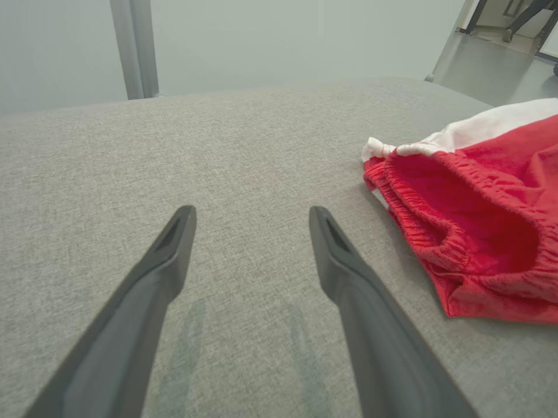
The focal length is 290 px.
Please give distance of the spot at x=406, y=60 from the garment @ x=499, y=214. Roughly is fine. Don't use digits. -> ninety-three centimetres
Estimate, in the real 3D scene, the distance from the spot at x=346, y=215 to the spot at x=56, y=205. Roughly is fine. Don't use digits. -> nineteen centimetres
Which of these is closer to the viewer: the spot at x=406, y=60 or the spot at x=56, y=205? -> the spot at x=56, y=205
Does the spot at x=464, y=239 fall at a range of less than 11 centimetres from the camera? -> no
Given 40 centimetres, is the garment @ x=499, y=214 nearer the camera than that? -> yes
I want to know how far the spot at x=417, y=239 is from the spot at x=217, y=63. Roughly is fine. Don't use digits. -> sixty-one centimetres
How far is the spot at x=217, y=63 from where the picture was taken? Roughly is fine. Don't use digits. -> sixty-two centimetres
